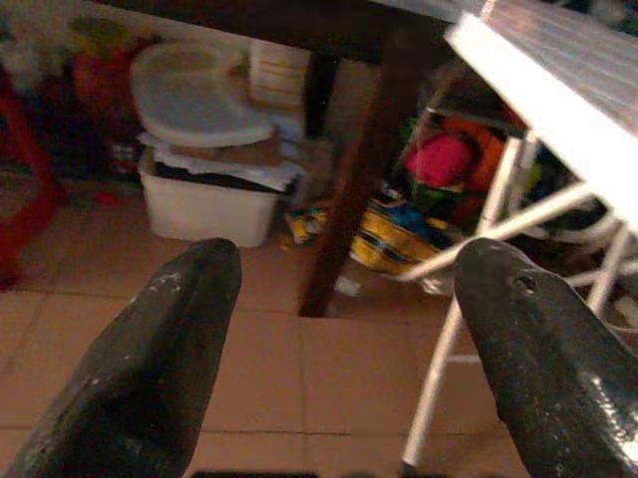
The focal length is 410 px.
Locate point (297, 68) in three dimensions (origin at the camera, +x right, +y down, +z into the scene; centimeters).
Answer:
(-6.6, -44.5, 105.0)

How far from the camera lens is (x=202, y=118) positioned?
0.98 metres

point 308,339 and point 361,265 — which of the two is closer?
point 308,339

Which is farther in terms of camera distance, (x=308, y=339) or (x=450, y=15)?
(x=308, y=339)

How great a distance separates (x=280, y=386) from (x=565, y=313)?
2.720ft

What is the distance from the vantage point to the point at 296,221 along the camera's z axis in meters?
1.08

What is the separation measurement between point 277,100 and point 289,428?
829mm

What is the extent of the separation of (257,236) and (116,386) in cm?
100.4

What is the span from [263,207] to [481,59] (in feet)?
2.08

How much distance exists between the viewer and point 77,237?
0.93 meters

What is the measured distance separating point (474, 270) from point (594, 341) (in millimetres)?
32

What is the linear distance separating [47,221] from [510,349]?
3.609 ft

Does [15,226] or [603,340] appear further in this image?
[15,226]

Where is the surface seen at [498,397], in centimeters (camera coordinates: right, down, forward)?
(3.4, 3.1, 7.8)

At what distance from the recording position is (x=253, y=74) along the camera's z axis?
106.4 centimetres

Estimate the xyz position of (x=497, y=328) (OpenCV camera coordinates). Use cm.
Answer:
(3.4, 1.7, 7.8)

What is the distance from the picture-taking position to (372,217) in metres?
1.01

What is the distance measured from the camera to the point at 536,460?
6.6 centimetres

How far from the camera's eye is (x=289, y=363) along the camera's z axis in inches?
33.88

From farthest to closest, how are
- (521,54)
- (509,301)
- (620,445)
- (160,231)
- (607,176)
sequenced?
(160,231) > (521,54) > (607,176) > (509,301) > (620,445)

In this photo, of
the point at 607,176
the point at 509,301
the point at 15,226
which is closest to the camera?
the point at 509,301

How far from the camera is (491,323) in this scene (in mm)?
81

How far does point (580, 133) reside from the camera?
308 millimetres
